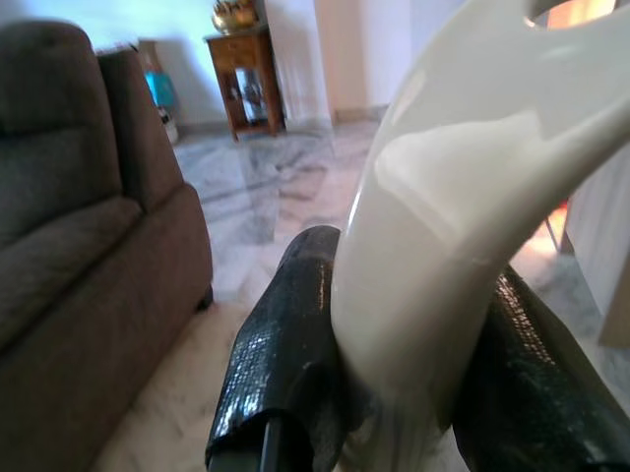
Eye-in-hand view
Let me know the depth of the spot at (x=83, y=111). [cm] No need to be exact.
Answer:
85 centimeters
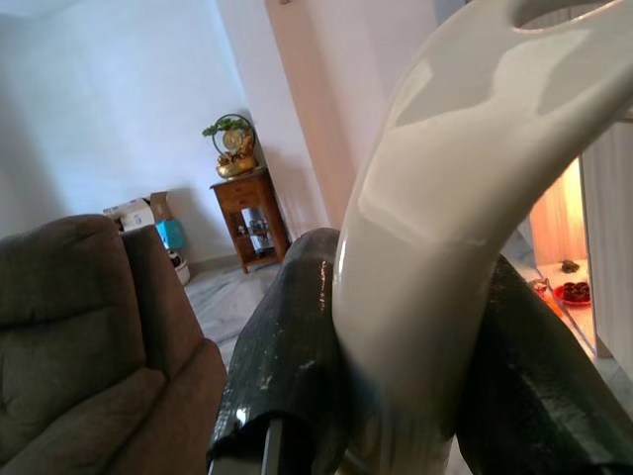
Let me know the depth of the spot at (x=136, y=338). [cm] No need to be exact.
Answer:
94 centimeters
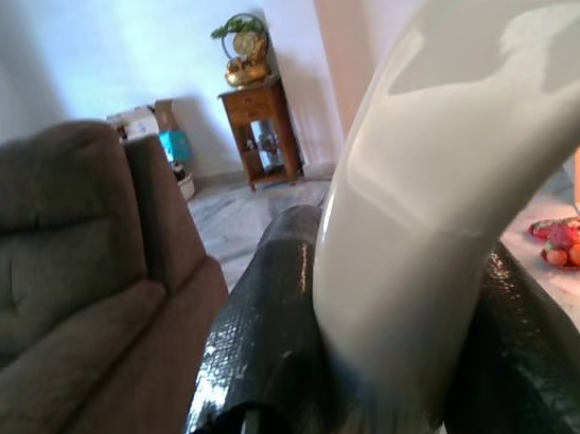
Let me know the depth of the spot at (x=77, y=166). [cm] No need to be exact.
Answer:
90 centimeters
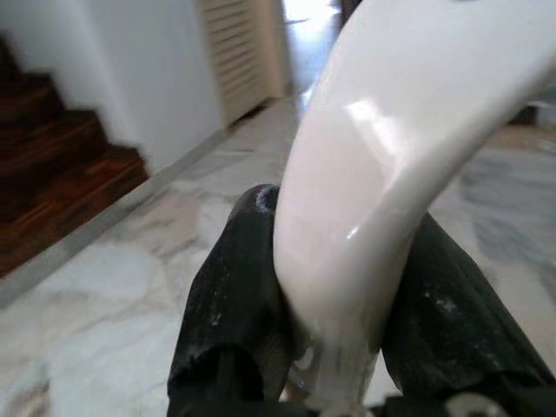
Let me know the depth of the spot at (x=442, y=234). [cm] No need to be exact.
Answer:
7 centimeters
